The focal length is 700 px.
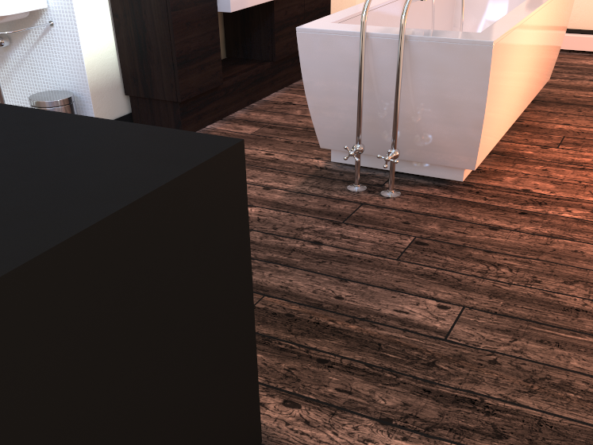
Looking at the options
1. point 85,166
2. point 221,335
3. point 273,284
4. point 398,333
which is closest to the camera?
point 85,166

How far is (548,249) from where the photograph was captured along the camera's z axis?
2577 mm

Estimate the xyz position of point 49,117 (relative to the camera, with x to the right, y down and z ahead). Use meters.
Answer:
(-0.50, -0.21, 1.42)

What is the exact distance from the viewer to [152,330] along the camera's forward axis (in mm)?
1137

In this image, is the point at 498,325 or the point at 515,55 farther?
the point at 515,55

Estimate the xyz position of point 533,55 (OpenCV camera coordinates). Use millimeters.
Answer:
(1153, -808, 3524)

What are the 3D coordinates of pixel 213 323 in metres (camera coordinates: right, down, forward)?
(-0.16, 0.19, 1.32)

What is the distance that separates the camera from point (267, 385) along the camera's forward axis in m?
1.88

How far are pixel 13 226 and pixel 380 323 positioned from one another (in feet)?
4.55

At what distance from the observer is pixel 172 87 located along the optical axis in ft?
12.0

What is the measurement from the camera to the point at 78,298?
37.7 inches

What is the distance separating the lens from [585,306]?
222cm

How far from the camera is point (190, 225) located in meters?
1.17

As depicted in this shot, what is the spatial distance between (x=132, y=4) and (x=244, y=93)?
927mm

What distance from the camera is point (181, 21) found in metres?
3.57

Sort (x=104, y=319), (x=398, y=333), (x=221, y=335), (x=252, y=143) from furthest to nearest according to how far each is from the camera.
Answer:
(x=252, y=143), (x=398, y=333), (x=221, y=335), (x=104, y=319)

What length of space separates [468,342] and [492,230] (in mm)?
782

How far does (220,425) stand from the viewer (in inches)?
57.1

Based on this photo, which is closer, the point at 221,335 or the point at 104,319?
the point at 104,319

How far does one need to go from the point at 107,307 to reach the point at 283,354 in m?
1.04

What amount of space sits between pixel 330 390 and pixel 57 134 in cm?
97

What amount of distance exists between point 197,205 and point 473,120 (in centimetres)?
193

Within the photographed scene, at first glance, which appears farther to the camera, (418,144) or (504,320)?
(418,144)
